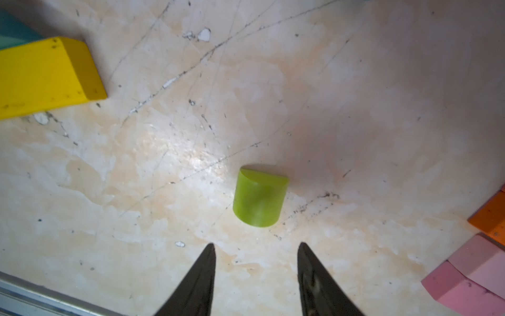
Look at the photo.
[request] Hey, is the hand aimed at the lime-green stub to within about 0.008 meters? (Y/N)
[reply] N.
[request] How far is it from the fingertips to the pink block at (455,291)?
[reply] About 0.171 meters.
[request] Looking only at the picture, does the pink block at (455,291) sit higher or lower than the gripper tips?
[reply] Lower.
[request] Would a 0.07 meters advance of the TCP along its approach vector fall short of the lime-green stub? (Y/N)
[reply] N.
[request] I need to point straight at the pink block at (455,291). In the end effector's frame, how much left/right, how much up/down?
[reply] Right by 0.158 meters, down by 0.063 meters.
